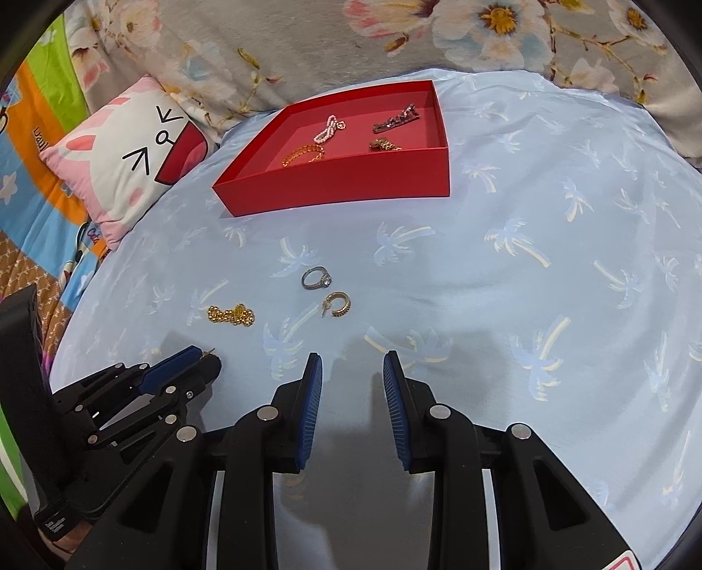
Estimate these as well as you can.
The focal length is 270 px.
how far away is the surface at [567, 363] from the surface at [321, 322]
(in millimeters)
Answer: 157
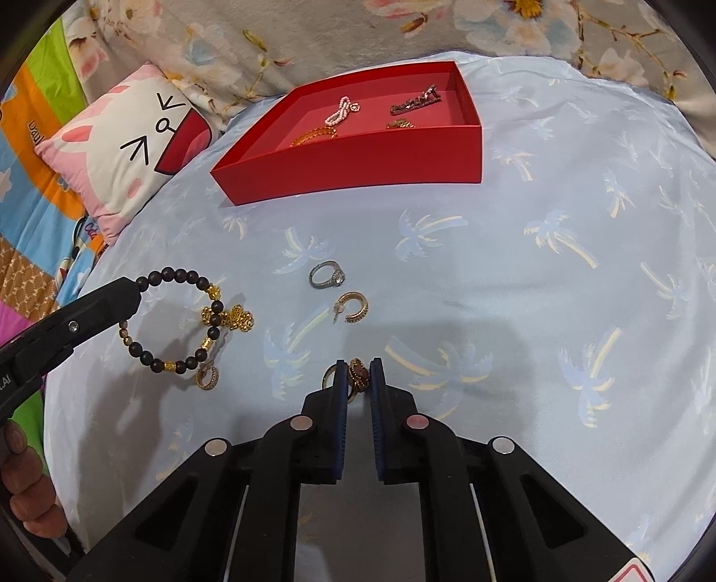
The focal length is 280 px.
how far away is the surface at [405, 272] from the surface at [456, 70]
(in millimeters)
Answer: 293
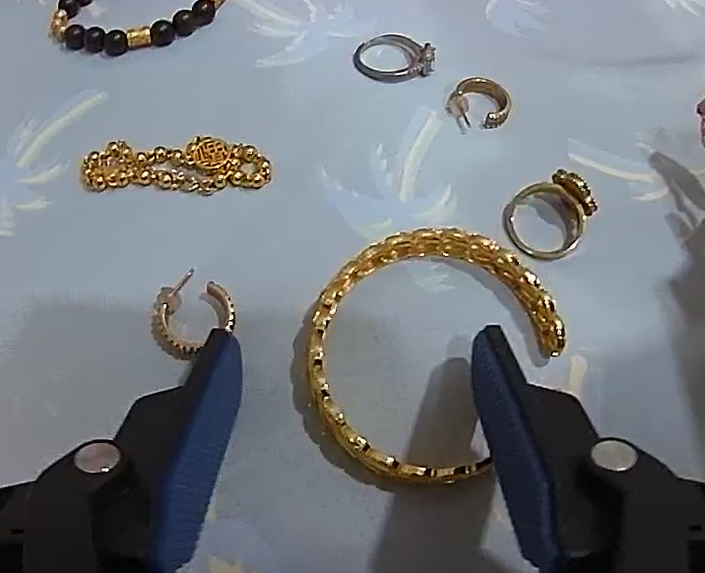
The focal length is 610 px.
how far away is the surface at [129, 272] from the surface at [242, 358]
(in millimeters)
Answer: 37
